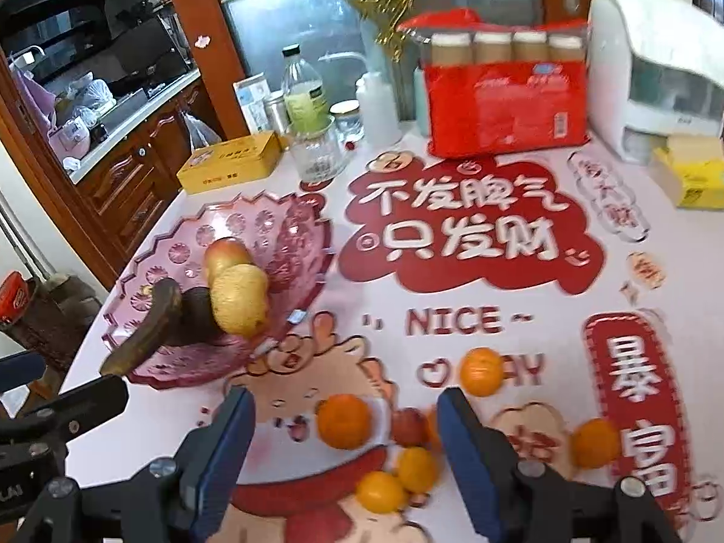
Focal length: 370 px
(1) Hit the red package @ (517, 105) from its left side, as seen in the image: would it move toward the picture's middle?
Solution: no
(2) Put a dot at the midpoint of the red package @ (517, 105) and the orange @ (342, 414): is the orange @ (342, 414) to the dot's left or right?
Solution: left
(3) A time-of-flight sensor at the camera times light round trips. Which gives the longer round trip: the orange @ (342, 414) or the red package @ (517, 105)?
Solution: the red package
